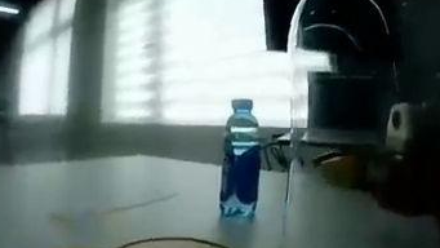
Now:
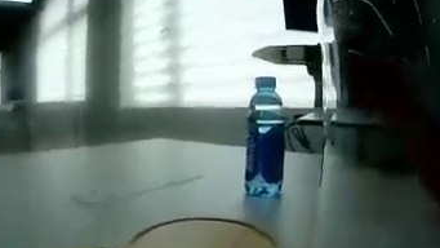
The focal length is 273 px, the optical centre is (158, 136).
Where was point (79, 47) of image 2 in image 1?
[62, 60]
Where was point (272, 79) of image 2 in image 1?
[249, 101]
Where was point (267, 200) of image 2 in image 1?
[241, 221]
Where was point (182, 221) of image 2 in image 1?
[157, 240]
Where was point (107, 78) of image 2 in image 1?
[89, 92]
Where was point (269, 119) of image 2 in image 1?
[244, 141]
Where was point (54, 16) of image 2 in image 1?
[39, 28]
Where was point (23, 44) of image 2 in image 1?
[8, 55]
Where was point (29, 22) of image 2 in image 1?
[14, 33]
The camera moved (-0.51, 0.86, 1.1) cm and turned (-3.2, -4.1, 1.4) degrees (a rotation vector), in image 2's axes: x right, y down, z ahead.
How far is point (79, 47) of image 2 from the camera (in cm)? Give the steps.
Match in image 1: (62, 60)
Lens distortion: too large to triangulate
Depth by eye ≈ 308.4 cm
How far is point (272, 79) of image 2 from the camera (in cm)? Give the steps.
Match in image 1: (249, 101)
Lens distortion: too large to triangulate
Depth by eye ≈ 45.1 cm
